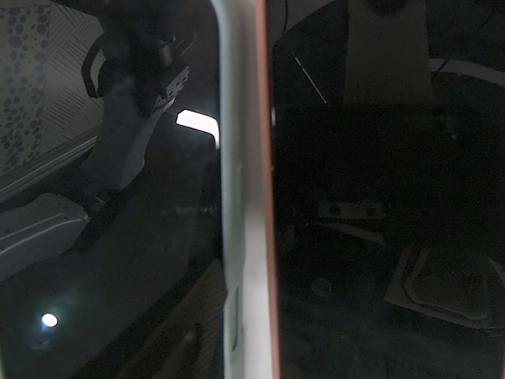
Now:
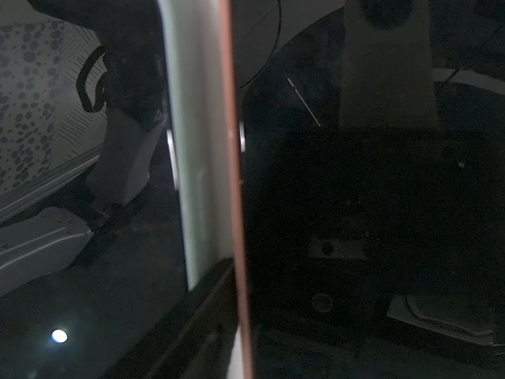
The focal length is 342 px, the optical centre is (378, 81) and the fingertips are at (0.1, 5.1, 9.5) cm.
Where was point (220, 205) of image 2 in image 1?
[247, 190]
